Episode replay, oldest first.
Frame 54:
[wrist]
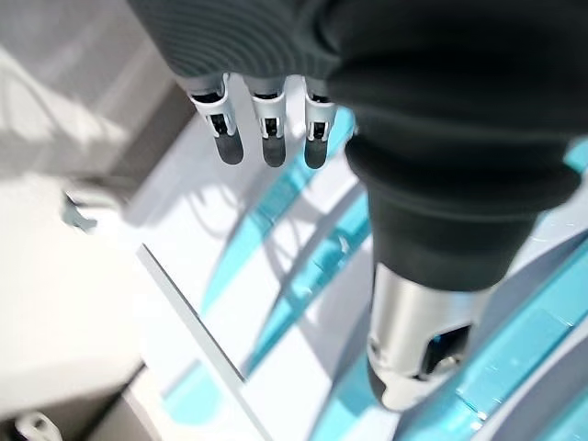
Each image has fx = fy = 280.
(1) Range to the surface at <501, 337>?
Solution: Approx. 9.3in.
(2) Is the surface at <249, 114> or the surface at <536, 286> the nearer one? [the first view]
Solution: The surface at <536, 286>.
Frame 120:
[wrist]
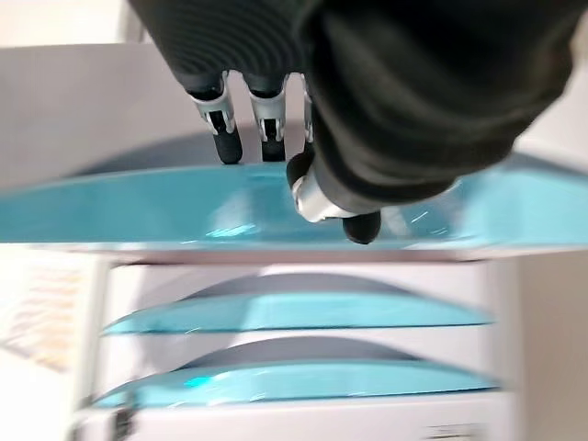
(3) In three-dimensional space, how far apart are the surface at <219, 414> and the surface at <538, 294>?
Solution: Approx. 14.9in.
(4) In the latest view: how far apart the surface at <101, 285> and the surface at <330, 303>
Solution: Approx. 10.1in.
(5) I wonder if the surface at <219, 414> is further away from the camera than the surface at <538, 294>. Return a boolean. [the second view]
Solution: False
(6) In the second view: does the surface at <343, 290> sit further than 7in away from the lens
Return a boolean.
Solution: True
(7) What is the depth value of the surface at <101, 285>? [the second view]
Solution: Approx. 12.5in.
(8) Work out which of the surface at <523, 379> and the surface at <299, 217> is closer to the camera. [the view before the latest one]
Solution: The surface at <523, 379>.
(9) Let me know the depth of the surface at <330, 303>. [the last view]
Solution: Approx. 12.2in.
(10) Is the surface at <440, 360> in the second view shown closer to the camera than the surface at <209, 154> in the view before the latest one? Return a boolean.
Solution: True
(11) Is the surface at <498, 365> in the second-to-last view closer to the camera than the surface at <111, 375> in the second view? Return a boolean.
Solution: True
